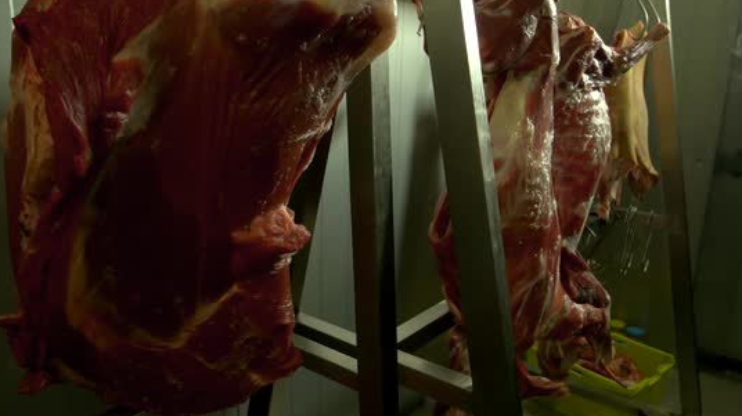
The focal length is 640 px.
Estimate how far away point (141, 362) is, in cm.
90.1
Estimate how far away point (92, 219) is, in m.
0.851
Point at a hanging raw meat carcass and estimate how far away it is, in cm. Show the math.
Location: (584, 166)
Edges: (562, 376), (593, 28)
Size in pixels = sqrt((593 - 562)^2 + (376 - 28)^2) = 349 px
Physical size ≈ 85.0 cm
Distance from the camera = focal length * physical size / size in pixels = 640 * 85.0 / 349 = 155.9 cm
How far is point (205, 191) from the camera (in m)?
0.856
